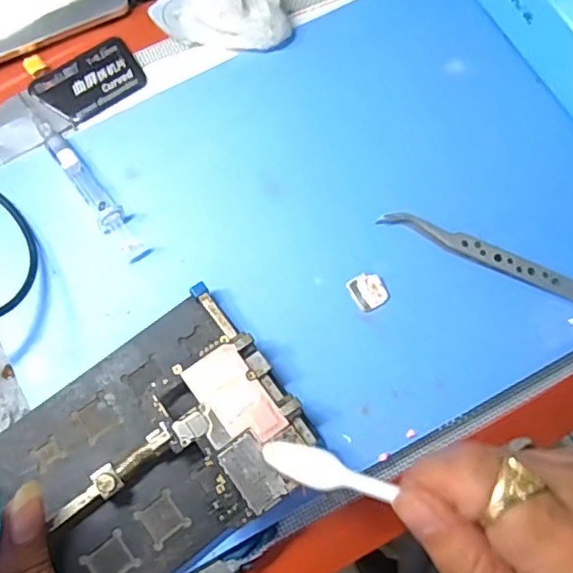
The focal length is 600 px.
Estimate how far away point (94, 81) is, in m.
0.315
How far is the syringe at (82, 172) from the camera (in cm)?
29.4
